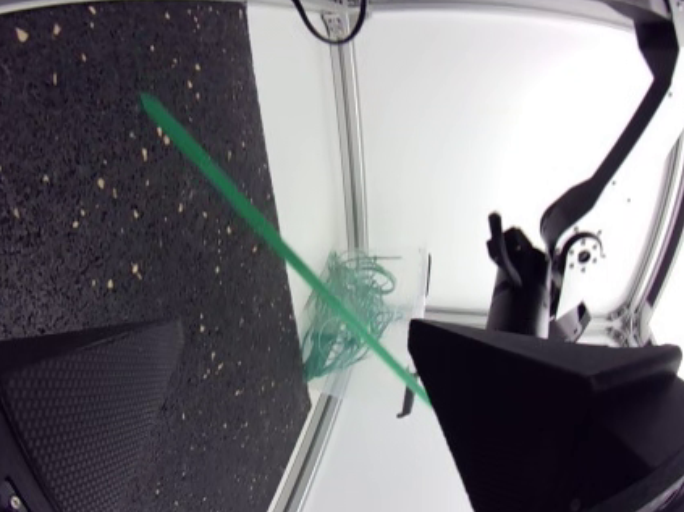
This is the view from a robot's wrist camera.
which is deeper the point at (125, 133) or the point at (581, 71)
Farther: the point at (581, 71)

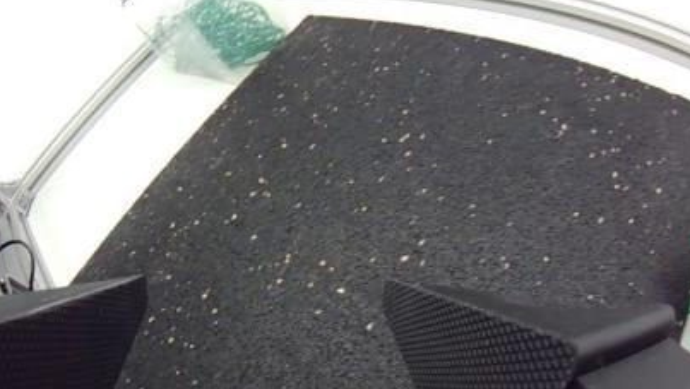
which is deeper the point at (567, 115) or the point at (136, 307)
Farther: the point at (567, 115)

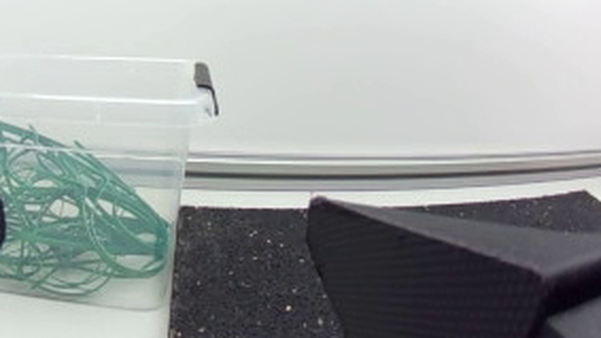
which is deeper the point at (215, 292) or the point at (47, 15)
Farther: the point at (47, 15)

